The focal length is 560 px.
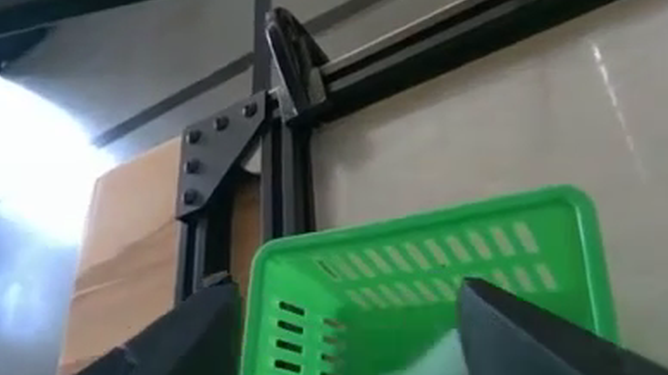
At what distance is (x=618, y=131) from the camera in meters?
0.229

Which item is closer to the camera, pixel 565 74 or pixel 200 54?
pixel 565 74

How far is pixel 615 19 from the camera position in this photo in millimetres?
252

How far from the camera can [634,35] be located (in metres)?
0.244

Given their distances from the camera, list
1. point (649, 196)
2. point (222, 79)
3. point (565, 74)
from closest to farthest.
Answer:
point (649, 196)
point (565, 74)
point (222, 79)

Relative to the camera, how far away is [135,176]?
1.274 feet

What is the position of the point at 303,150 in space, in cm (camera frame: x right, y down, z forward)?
(-1.7, -2.0, 30.5)

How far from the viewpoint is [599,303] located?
6.07 inches

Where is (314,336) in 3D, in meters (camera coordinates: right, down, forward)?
(-0.008, 0.061, 0.229)

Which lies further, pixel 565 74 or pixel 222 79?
pixel 222 79

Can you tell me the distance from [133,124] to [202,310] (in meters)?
2.031

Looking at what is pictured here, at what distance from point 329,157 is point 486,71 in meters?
0.089

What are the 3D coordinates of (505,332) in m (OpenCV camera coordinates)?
(0.026, 0.022, 0.087)

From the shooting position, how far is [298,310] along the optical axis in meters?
0.228

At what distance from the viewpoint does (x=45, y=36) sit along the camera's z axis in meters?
2.741

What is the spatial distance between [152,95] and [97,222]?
172.4cm

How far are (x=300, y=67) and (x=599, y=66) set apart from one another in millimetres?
146

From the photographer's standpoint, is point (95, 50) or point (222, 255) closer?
point (222, 255)

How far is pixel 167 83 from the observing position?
198.5cm

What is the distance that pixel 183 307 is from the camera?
0.088m

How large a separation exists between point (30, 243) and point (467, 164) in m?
2.107

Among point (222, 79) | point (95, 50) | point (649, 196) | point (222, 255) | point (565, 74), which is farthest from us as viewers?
point (95, 50)

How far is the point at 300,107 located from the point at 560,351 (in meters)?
0.235
